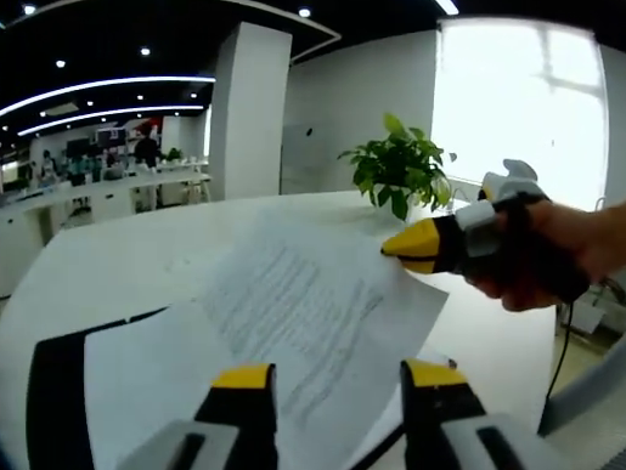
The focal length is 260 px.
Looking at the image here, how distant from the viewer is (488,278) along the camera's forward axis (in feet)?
0.578

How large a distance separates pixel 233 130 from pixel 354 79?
1.648m

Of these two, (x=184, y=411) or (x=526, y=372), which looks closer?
(x=184, y=411)

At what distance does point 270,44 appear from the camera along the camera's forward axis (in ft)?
7.967

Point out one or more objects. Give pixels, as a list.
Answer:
- potted plant (405, 168)
- lifted page (300, 307)

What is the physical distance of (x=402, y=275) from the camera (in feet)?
0.640

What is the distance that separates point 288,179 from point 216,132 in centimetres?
152.7

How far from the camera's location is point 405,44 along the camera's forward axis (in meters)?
2.212

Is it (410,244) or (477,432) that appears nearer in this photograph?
(477,432)

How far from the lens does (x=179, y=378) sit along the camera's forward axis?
0.204 m

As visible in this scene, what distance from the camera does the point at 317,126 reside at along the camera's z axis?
3.389m

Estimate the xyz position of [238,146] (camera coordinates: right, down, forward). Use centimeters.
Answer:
(-84.3, -99.0, 266.7)

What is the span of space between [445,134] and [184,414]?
270.4 centimetres

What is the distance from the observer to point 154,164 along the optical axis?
3658 mm

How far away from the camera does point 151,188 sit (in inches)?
152.61

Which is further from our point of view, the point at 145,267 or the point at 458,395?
the point at 145,267

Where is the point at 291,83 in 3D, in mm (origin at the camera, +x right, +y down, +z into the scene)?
(-423, -2540, 3741)

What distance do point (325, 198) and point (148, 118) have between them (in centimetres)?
657.4
